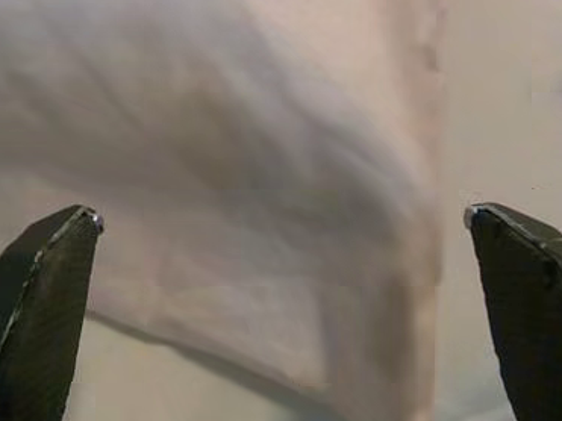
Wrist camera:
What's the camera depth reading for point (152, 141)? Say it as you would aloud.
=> Sixteen centimetres.
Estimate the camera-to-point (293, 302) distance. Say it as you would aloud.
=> Seventeen centimetres.
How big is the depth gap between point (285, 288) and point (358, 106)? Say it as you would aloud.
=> Four centimetres.
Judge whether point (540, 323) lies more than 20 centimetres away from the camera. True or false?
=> False.
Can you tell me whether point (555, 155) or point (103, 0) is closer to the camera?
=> Point (103, 0).
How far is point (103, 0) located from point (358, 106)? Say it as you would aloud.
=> Seven centimetres.
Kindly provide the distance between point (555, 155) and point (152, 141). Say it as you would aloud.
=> Fifteen centimetres.
